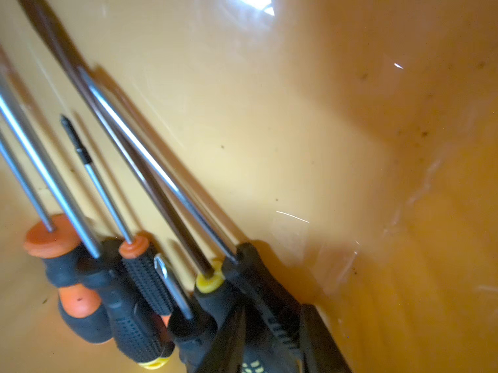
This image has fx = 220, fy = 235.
1. Lateral offset, tool tip to the screwdriver at (x=53, y=242), in metres? Count left as positive.
+0.094
2. Compute the distance along the gripper's forward axis from the finger tips to the screwdriver at (x=53, y=242). Use metres.
0.012
3. in gripper frame, up/down to the screwdriver at (x=53, y=242), in metres? Use signs: + is down.
-0.028
